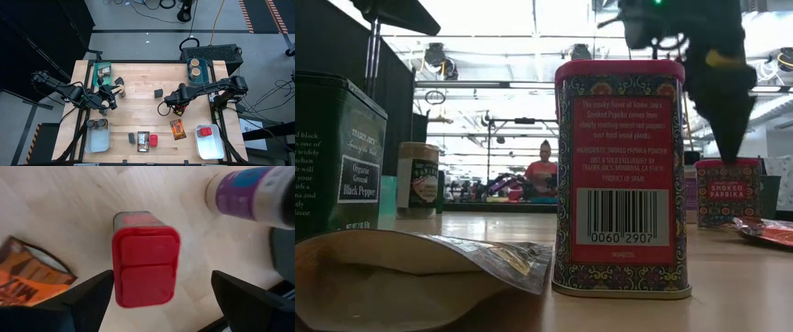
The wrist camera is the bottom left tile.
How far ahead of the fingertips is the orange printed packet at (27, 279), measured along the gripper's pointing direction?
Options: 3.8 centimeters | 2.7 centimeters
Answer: 3.8 centimeters
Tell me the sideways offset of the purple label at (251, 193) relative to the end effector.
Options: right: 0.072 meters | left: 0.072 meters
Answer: right: 0.072 meters
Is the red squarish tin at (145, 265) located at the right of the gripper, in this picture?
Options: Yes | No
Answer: No
